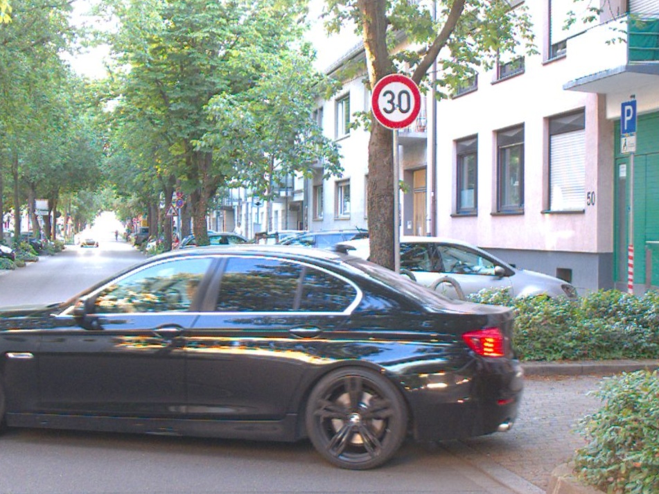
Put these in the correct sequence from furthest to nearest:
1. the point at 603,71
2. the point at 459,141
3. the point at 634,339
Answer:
1. the point at 459,141
2. the point at 603,71
3. the point at 634,339

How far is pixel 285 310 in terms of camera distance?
28.1 feet

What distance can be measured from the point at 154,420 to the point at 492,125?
2040cm

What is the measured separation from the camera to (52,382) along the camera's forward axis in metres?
8.01

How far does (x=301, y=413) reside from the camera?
7.61 metres

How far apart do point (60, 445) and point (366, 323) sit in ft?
7.88

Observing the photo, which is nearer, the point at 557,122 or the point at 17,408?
the point at 17,408

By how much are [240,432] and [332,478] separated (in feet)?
2.73

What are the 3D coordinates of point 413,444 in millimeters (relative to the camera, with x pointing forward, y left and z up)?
(7501, -552, -1250)

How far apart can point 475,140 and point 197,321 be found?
21722 millimetres

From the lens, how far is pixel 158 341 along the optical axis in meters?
7.81

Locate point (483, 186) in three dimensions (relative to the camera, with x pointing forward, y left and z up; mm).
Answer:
(27942, -3788, 1439)

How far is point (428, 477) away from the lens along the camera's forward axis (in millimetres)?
7338

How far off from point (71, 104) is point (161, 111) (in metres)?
8.67

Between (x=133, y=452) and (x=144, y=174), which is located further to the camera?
(x=144, y=174)

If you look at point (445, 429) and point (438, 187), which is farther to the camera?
point (438, 187)

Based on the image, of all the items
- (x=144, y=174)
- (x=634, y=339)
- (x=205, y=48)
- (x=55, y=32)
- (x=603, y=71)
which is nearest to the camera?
(x=634, y=339)

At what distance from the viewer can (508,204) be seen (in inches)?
1057

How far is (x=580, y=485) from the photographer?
633 cm

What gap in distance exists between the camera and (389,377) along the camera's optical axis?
24.5 feet

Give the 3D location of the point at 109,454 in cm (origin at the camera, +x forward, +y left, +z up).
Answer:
(776, 153, -138)

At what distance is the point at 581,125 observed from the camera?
2263 cm

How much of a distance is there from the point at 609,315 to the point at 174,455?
7.98m
